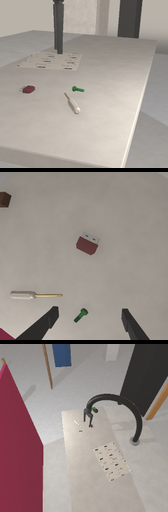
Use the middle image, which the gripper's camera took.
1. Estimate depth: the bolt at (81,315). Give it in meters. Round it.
0.24
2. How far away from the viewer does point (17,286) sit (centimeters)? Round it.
27
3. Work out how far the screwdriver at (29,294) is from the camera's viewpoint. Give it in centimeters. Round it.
25
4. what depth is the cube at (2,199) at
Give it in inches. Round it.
9
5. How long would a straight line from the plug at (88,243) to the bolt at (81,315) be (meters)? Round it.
0.13
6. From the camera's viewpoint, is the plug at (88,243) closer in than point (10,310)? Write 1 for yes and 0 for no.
1
